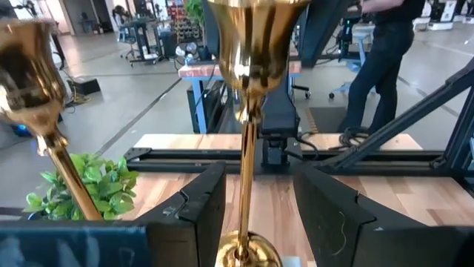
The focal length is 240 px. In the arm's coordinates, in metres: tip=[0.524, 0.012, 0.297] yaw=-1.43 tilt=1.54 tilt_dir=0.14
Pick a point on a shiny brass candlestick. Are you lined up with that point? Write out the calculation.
Shiny brass candlestick: at (32, 86)
Where the gripper would land if lowered straight down: (260, 177)
Offset right in the picture ~ -0.077 m
Offset up in the picture ~ -0.015 m (measured in the arm's xy plane; from this camera angle, the point appears above the landing spot)
Picture right, in the arm's axes = (cos(yaw), sin(yaw)) = (cos(-1.43), sin(-1.43)) = (0.140, -0.990)
Picture up, in the arm's axes = (-sin(yaw), cos(yaw)) = (0.990, 0.140)
Move = offset right * picture right + offset up * picture up = -0.077 * (0.140, -0.990) + (-0.015) * (0.990, 0.140) = (-0.026, 0.074) m
New position = tip + move = (0.524, 0.012) + (-0.026, 0.074) = (0.498, 0.086) m
Distance to move = sqrt((-0.026)**2 + 0.074**2) = 0.078 m
Lined up (within 0.02 m)? 0.078 >= 0.02, so no
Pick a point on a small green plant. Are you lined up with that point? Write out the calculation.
Small green plant: at (109, 181)
Where the gripper would land if lowered straight down: (260, 177)
Offset right in the picture ~ -0.213 m
Offset up in the picture ~ 0.213 m
Picture right, in the arm's axes = (cos(yaw), sin(yaw)) = (cos(-1.43), sin(-1.43)) = (0.140, -0.990)
Picture up, in the arm's axes = (-sin(yaw), cos(yaw)) = (0.990, 0.140)
Move = offset right * picture right + offset up * picture up = -0.213 * (0.140, -0.990) + 0.213 * (0.990, 0.140) = (0.181, 0.241) m
New position = tip + move = (0.524, 0.012) + (0.181, 0.241) = (0.705, 0.253) m
Distance to move = sqrt(0.181**2 + 0.241**2) = 0.301 m
Lined up (within 0.02 m)? 0.301 >= 0.02, so no
